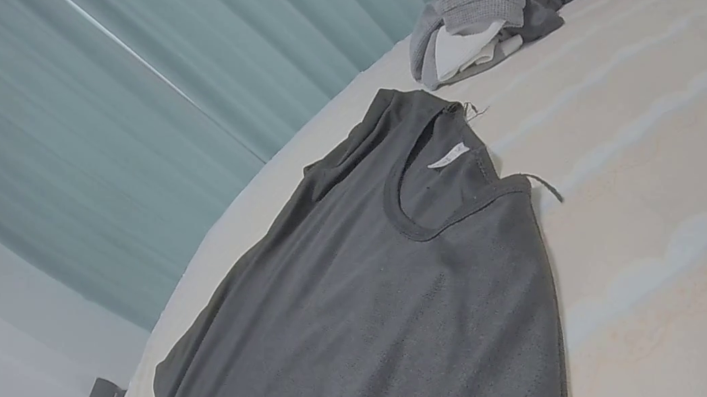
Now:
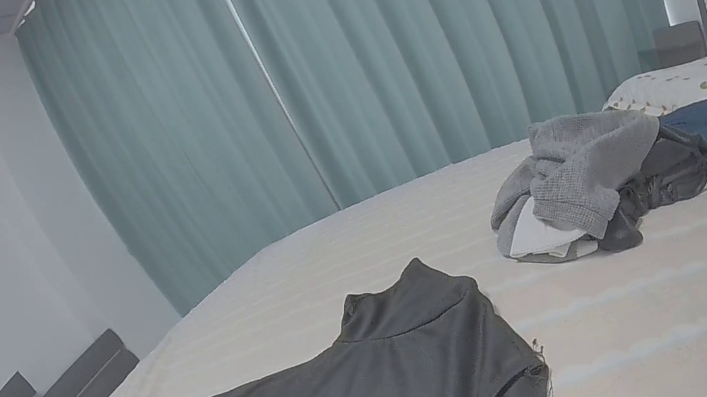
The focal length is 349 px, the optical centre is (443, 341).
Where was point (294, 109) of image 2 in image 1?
[189, 86]
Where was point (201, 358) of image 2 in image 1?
[181, 334]
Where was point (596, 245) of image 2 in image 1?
[520, 39]
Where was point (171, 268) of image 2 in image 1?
[133, 295]
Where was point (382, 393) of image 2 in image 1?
[351, 230]
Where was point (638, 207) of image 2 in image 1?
[551, 1]
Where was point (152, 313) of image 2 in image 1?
[134, 346]
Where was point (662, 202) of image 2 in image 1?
out of view
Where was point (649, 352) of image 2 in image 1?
[602, 73]
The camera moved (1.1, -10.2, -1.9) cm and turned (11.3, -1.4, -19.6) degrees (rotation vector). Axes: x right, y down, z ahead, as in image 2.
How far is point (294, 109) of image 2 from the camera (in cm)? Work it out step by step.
Match in image 1: (189, 86)
Lens distortion: too large to triangulate
Estimated depth ≈ 135.6 cm
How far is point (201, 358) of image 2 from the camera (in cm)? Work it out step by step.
Match in image 1: (181, 334)
Lens distortion: too large to triangulate
Estimated depth ≈ 62.9 cm
